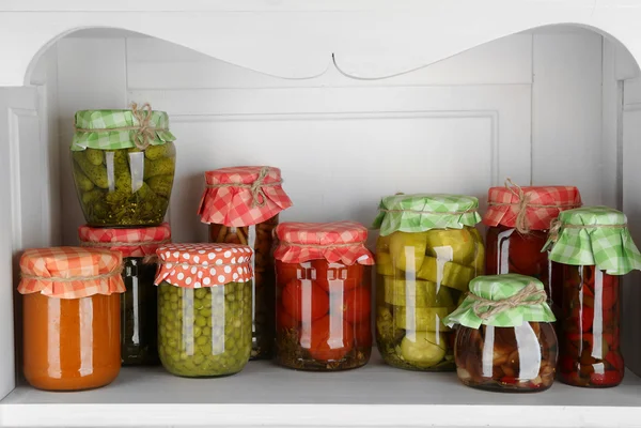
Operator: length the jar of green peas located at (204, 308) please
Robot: 4.5 in
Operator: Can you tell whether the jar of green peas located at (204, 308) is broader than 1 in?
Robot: yes
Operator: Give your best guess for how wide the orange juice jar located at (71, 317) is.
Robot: 3.2 in
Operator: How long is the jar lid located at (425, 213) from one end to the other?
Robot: 3.6 in
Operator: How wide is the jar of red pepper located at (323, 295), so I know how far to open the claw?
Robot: 3.3 in
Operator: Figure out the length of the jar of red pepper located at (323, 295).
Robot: 5.2 in
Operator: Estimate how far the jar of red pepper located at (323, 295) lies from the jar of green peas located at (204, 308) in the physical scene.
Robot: 4.2 in
